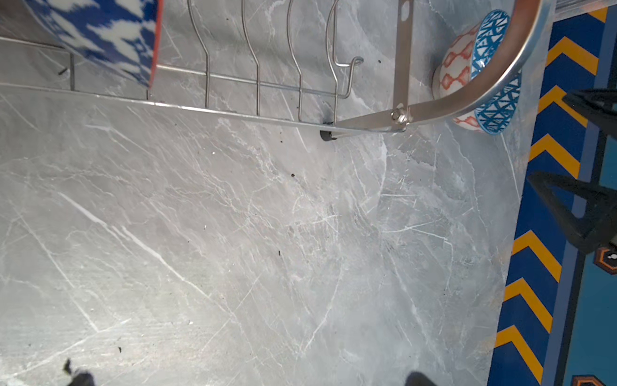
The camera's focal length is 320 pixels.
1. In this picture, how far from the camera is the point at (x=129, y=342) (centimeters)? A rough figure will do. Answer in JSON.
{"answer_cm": 20}
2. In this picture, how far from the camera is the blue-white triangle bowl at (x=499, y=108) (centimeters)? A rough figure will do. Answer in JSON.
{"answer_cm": 42}
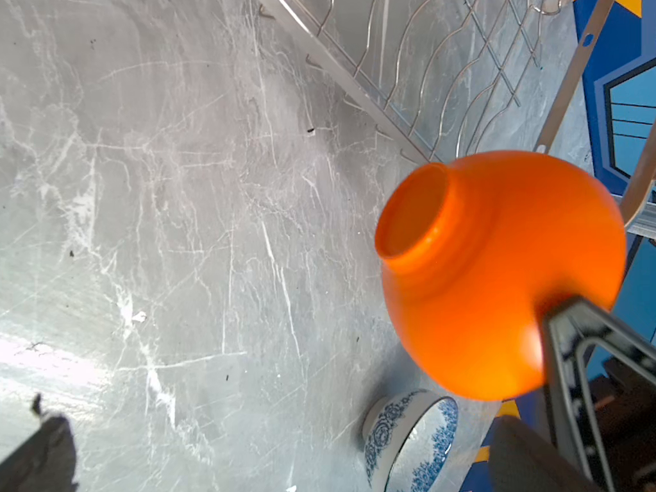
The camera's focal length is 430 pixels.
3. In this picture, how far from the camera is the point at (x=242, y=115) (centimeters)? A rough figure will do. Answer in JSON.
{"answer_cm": 24}
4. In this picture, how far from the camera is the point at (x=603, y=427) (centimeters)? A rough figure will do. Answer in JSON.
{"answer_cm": 19}
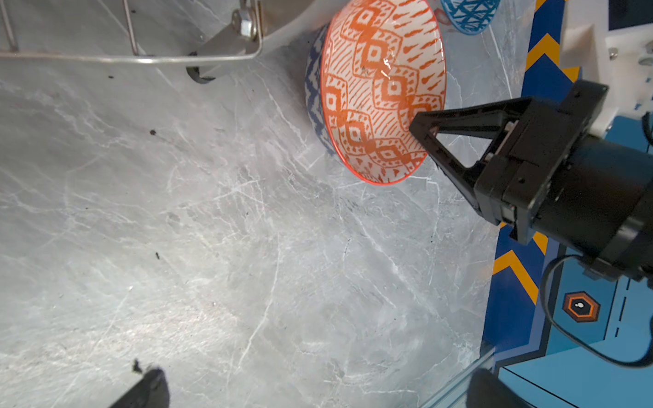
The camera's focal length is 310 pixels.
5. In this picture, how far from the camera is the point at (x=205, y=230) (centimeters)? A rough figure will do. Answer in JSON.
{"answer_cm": 19}
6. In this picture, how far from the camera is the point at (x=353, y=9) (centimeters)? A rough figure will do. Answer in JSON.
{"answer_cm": 20}
